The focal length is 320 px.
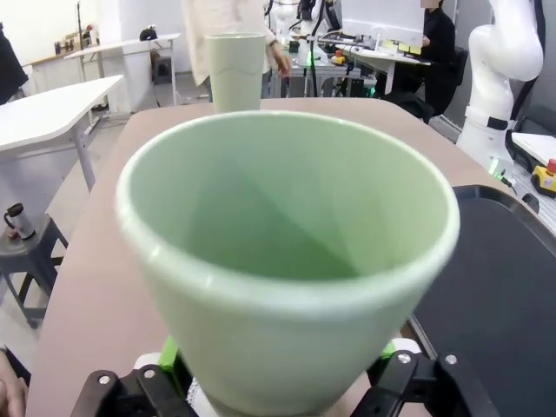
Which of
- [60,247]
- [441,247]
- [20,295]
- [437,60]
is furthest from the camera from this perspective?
[437,60]

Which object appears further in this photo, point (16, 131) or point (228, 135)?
point (16, 131)

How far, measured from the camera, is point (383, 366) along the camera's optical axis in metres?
0.09

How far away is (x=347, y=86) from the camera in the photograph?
2002mm

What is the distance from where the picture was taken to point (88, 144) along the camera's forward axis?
2581 mm

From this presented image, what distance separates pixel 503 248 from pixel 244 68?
0.39 metres

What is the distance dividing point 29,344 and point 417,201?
1541 mm

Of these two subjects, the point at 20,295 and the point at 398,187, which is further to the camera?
the point at 20,295

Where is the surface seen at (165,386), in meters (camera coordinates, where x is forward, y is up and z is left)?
(0.083, -0.054, 0.034)

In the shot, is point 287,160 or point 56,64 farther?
point 56,64

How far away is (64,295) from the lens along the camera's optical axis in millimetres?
224

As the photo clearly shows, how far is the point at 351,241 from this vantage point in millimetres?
115

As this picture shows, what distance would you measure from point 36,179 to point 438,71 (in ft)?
11.06

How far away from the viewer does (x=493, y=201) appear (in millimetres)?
350

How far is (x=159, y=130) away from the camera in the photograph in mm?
500

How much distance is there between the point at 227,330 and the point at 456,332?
21.9 cm

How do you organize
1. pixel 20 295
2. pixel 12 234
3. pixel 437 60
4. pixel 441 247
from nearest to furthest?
pixel 441 247
pixel 12 234
pixel 20 295
pixel 437 60

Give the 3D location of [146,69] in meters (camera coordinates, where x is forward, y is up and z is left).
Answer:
(3.447, 1.776, 1.621)

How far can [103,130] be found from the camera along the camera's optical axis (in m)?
2.90

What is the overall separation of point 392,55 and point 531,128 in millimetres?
1586

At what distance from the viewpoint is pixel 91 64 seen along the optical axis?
2803 millimetres

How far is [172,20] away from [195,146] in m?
4.57

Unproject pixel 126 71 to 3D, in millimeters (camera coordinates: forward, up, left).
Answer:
(2936, 1527, 1628)
